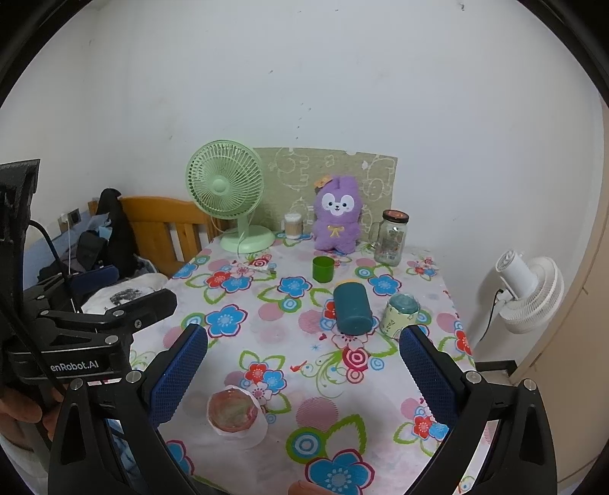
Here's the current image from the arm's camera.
If this photo were mirrored left-to-right, would the green fan at column 225, row 181 then appear to the right of the purple plush toy at column 339, row 203? Answer: yes
Shove the green cup at column 322, row 263 away from the green fan at column 225, row 181: does it go left or right in this picture? Answer: right
